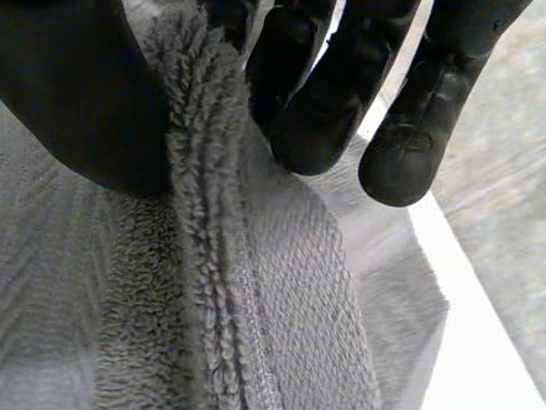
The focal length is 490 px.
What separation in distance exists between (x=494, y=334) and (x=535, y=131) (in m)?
0.199

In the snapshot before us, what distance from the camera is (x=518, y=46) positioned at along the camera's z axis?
1.659ft

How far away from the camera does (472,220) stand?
507mm

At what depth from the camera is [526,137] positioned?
48.8 cm

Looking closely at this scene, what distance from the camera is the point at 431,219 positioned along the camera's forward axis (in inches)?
18.77

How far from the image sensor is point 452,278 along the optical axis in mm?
431

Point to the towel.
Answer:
(40, 384)

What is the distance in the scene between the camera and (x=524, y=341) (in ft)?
1.515

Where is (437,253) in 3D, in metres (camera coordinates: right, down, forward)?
(0.144, 0.043, 0.436)

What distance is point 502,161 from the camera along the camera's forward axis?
49.9cm

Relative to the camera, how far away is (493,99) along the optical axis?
1.682 ft

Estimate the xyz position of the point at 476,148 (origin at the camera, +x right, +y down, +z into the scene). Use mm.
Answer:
(210, -58, 515)
